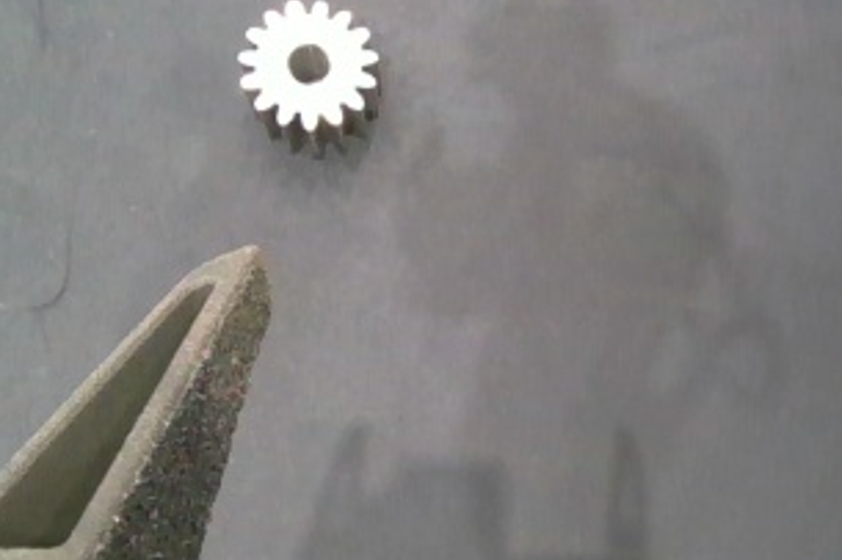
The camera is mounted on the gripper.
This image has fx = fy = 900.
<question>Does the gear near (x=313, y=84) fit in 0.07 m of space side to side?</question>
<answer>yes</answer>
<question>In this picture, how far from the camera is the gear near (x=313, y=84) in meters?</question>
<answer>0.345</answer>
